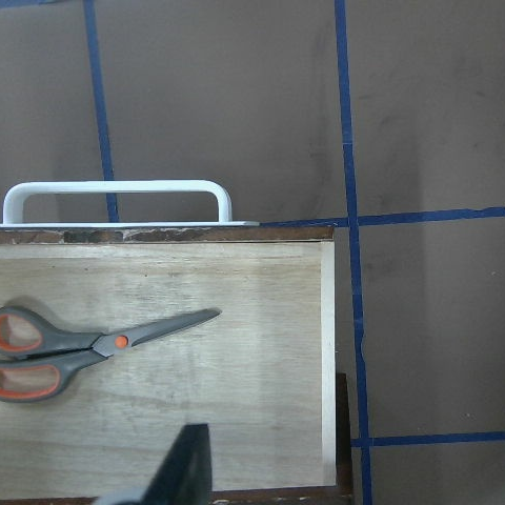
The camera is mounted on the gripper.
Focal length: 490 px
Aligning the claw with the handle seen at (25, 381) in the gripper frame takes 25 centimeters to the left and 7 centimeters down.
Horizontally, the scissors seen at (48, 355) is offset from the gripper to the left.
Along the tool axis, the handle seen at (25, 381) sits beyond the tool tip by 23 centimeters.
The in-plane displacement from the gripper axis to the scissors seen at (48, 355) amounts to 23 centimeters to the left and 5 centimeters down.
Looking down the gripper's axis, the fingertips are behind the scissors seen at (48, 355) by 23 centimeters.
